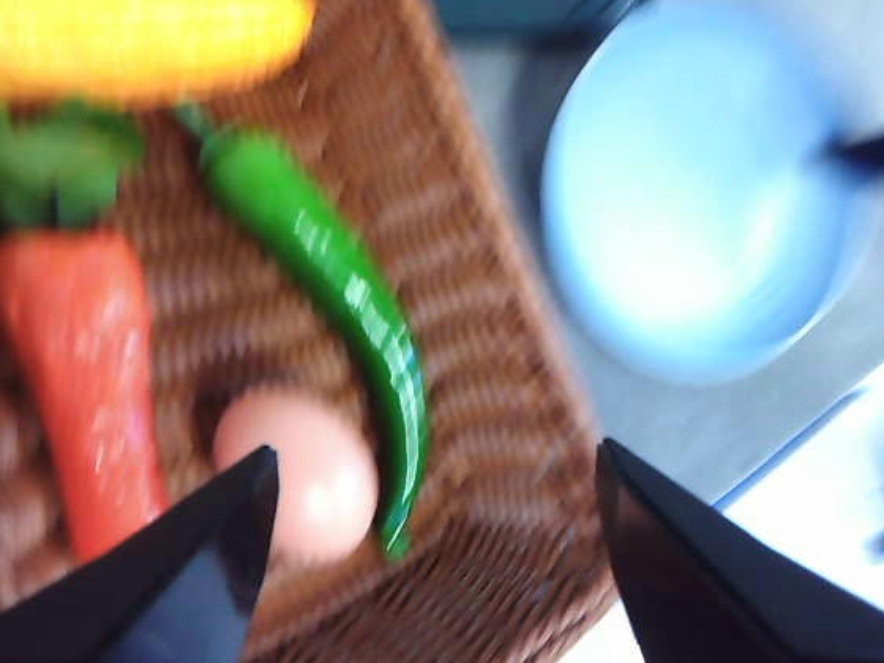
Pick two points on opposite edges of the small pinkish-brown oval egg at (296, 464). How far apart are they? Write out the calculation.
True size: about 6.0 cm
Edge pixels: (249, 392), (352, 549)
Size in pixels = sqrt((352 - 249)^2 + (549 - 392)^2) = 188 px
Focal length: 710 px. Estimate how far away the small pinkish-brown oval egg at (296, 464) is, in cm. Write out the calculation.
Depth = focal length * true size / size in pixels = 710 * 6.0 / 188 = 22.7 cm
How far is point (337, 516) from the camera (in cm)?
22.1
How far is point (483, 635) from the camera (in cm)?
24.0
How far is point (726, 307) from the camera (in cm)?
43.0
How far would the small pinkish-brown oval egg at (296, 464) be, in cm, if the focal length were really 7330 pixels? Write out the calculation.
Depth = focal length * true size / size in pixels = 7330 * 6.0 / 188 = 233.9 cm
